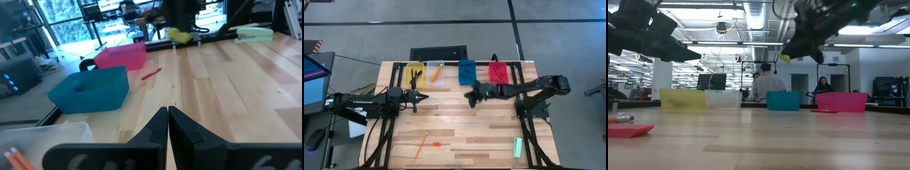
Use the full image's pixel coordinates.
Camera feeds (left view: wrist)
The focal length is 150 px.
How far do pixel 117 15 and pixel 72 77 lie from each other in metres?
3.62

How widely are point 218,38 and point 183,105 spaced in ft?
1.48

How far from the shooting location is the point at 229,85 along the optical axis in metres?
0.37

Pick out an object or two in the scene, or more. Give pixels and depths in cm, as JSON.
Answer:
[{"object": "red crayon", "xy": [151, 73], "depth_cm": 49.9}, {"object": "red bin", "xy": [121, 56], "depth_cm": 54.6}]

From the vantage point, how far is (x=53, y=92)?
39.0 cm

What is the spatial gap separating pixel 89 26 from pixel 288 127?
14.366ft

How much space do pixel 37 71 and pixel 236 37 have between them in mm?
3407

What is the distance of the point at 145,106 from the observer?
0.36 metres

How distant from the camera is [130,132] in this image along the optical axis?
0.993 ft

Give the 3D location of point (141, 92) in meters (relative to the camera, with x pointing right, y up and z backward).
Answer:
(-0.030, -0.016, -0.424)

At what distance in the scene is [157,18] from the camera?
377 millimetres

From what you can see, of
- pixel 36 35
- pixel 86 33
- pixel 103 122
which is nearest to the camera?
pixel 103 122

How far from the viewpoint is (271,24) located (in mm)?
607

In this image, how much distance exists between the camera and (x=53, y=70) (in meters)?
3.39

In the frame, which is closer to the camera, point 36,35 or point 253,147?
point 253,147

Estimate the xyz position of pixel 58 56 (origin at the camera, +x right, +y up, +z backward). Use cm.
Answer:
(-240.4, 77.2, -388.8)

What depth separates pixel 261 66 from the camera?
414 millimetres

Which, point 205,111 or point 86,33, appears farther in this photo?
point 86,33
